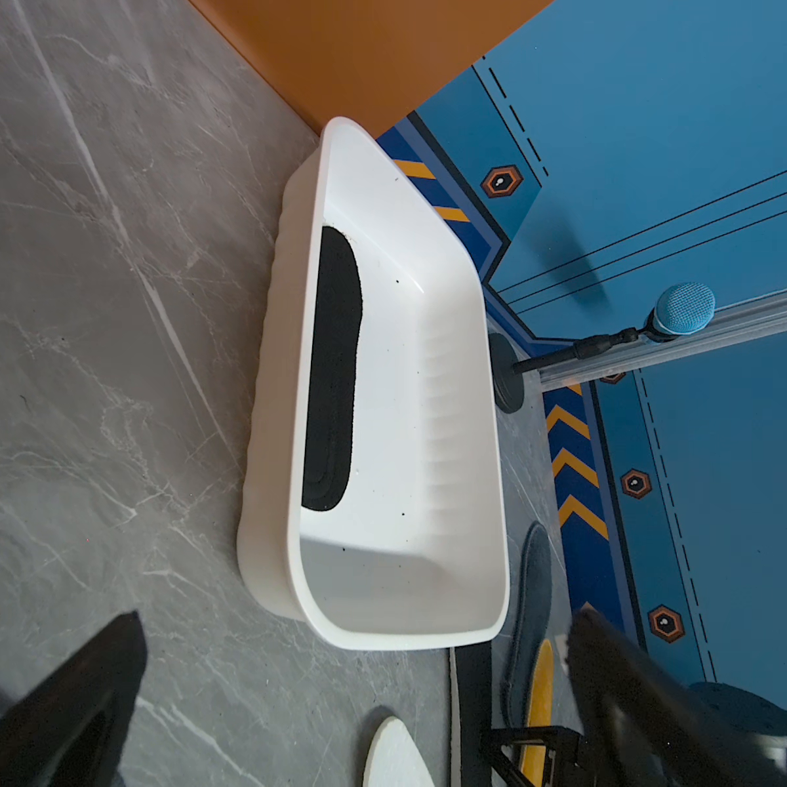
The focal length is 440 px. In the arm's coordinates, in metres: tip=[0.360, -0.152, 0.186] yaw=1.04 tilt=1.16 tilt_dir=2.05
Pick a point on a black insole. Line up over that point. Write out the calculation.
Black insole: pixel (336, 318)
Going straight down, the gripper lands at: (64, 617)
Error right in the image ≈ 0.147 m
Error up in the image ≈ 0.207 m
Image right, in the arm's axes = (cos(yaw), sin(yaw)) = (cos(1.04), sin(1.04)) = (0.506, 0.862)
Image up, in the arm's axes = (-sin(yaw), cos(yaw)) = (-0.862, 0.506)
Move = error right × image right + error up × image up = 0.147 × (0.506, 0.862) + 0.207 × (-0.862, 0.506) = (-0.104, 0.231) m
Goal = tip + move = (0.360, -0.152) + (-0.104, 0.231) = (0.256, 0.079) m
Length of the move = √((-0.104)² + 0.231²) = 0.253 m
Lined up before the move (within 0.02 m)? 0.253 ≥ 0.02, so no
